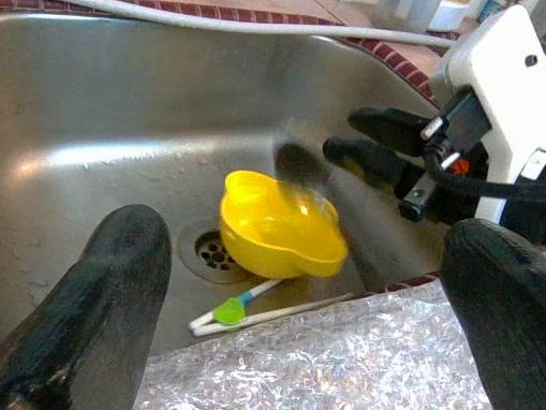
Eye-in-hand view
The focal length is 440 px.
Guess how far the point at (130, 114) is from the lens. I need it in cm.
43.0 centimeters.
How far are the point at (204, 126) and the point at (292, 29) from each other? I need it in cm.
13.8 centimeters.
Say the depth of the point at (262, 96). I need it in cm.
49.0 centimeters.
